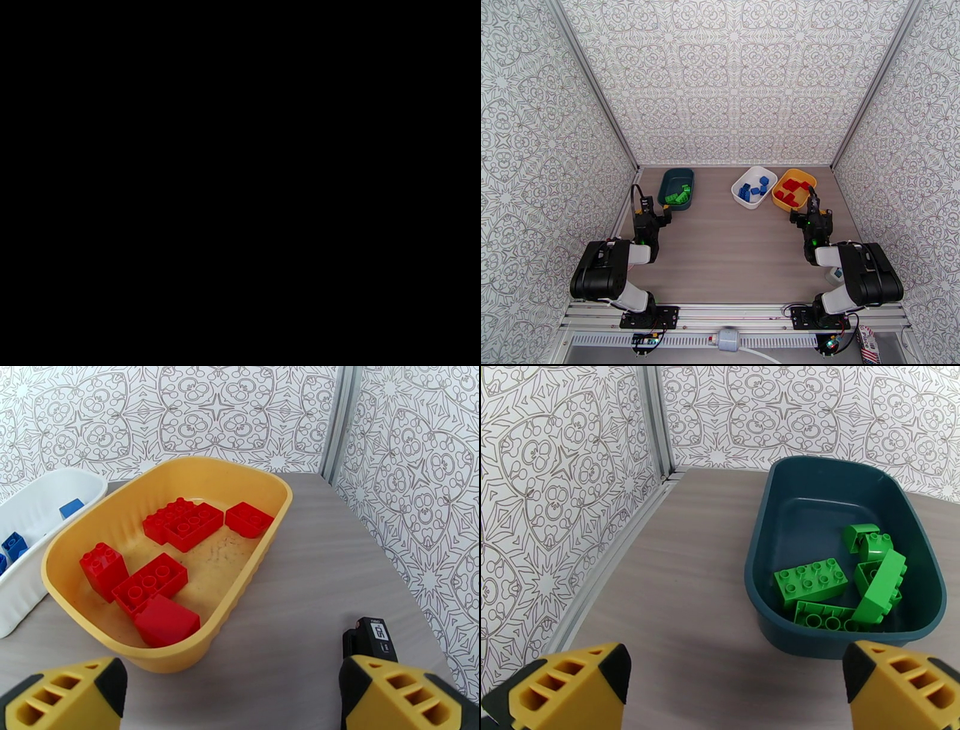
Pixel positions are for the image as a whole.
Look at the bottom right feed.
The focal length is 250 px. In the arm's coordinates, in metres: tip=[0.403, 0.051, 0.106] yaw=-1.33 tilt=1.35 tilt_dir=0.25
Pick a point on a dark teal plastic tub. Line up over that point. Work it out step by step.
Dark teal plastic tub: pixel (804, 516)
Spot straight below the gripper: (737, 709)
Offset right in the picture ≈ 0.091 m
Offset up in the picture ≈ 0.219 m
Picture right, in the arm's axes = (cos(yaw), sin(yaw)) = (cos(-1.33), sin(-1.33)) = (0.238, -0.971)
Picture up, in the arm's axes = (-sin(yaw), cos(yaw)) = (0.971, 0.238)
Move = offset right × picture right + offset up × picture up = 0.091 × (0.238, -0.971) + 0.219 × (0.971, 0.238) = (0.234, -0.036) m
Goal = tip + move = (0.403, 0.051) + (0.234, -0.036) = (0.637, 0.015) m
Length of the move = √(0.234² + (-0.036)²) = 0.237 m
Lined up to begin with (within 0.02 m)? 0.237 ≥ 0.02, so no
